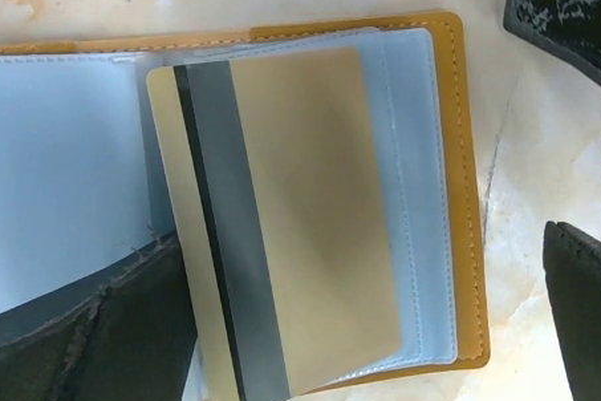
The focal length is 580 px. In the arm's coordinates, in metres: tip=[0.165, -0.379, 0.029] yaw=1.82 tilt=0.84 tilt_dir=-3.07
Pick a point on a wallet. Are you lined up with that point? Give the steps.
Wallet: at (8, 162)
Spot straight below the gripper: (374, 236)
Gap right in the picture ≈ -0.087 m
Gap up in the picture ≈ 0.020 m
Picture right, in the arm's axes = (cos(yaw), sin(yaw)) = (cos(1.82), sin(1.82)) = (-0.247, 0.969)
Picture up, in the arm's axes = (-sin(yaw), cos(yaw)) = (-0.969, -0.247)
Move = gap right × picture right + gap up × picture up = -0.087 × (-0.247, 0.969) + 0.020 × (-0.969, -0.247) = (0.002, -0.089) m
New position = tip + move = (0.165, -0.379) + (0.002, -0.089) = (0.167, -0.468) m
Length of the move = √(0.002² + (-0.089)²) = 0.089 m
Lined up (within 0.02 m)? 0.089 ≥ 0.02, so no
